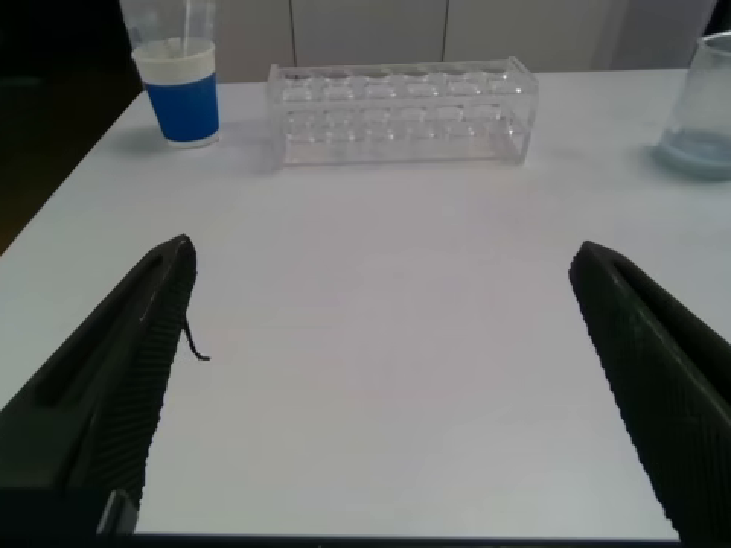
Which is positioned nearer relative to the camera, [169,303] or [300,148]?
[169,303]

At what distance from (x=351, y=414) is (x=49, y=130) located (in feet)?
8.75

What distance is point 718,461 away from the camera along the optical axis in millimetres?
75

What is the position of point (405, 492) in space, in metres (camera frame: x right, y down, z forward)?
(0.018, 0.101, 0.229)

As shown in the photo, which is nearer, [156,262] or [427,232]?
[156,262]

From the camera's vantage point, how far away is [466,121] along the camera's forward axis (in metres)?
0.45

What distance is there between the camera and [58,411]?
0.224ft

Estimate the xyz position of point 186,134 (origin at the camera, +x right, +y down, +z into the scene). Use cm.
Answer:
(-18.0, -14.0, 48.3)

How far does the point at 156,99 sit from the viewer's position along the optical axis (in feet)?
1.52

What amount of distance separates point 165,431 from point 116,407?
0.651ft

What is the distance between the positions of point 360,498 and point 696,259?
11.74 inches

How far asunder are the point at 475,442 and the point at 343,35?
1239mm

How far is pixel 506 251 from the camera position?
0.37 metres

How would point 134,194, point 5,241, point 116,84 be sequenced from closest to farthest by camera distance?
point 134,194
point 5,241
point 116,84

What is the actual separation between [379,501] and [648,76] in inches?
25.30

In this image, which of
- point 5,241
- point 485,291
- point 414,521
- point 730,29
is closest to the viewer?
point 414,521

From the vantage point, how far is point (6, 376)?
277mm

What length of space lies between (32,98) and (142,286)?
3.24 meters

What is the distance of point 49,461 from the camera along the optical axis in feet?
0.20

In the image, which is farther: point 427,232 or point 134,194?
point 134,194

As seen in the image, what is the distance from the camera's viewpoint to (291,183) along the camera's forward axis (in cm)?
44.2

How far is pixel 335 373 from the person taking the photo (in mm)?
281

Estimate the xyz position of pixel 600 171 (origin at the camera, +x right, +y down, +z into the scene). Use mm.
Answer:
(213, -94, 459)
